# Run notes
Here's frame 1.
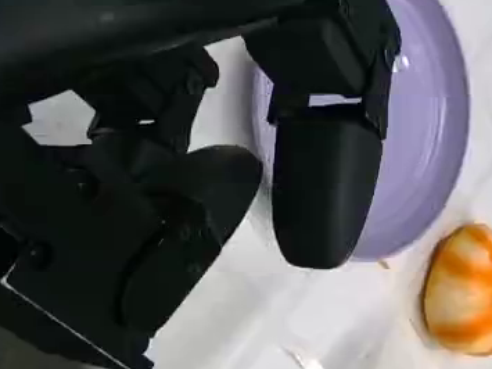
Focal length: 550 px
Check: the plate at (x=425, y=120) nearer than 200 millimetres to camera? No
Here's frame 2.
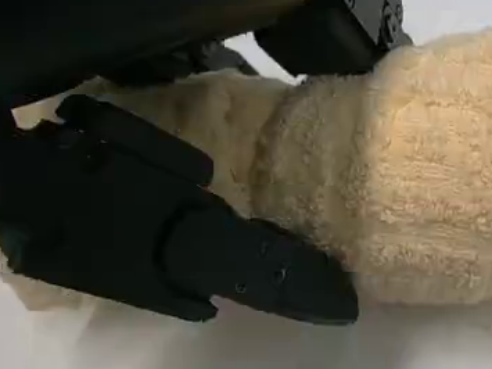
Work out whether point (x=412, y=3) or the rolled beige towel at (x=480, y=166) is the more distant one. Point (x=412, y=3)
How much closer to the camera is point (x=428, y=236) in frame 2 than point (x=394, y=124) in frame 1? 267 millimetres
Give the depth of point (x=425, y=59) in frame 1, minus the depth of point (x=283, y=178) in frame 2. 261 millimetres
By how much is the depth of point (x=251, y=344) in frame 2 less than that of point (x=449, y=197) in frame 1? 274 millimetres
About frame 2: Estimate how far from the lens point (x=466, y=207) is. 110 millimetres
